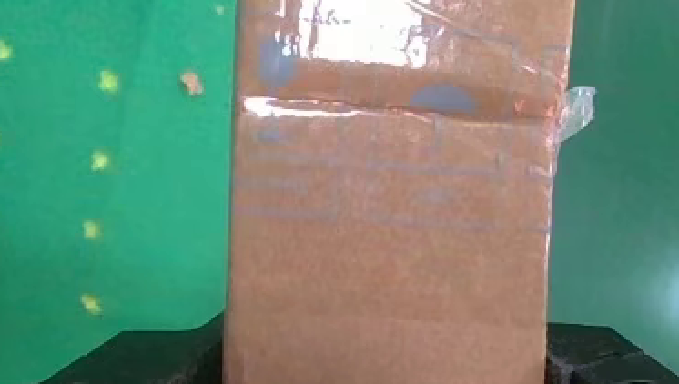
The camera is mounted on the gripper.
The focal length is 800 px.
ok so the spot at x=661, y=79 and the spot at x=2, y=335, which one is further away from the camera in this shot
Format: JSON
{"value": "spot at x=661, y=79"}
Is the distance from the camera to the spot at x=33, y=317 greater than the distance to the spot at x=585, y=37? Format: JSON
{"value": false}
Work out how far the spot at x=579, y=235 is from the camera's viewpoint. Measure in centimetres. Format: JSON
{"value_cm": 63.4}
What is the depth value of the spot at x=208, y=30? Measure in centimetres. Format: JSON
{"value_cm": 56.4}
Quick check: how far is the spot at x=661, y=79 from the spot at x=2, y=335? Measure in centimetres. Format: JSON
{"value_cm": 54.5}
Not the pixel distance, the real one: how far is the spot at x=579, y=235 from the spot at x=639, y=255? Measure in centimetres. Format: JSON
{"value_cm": 5.8}
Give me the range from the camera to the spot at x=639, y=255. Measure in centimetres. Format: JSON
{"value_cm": 64.7}
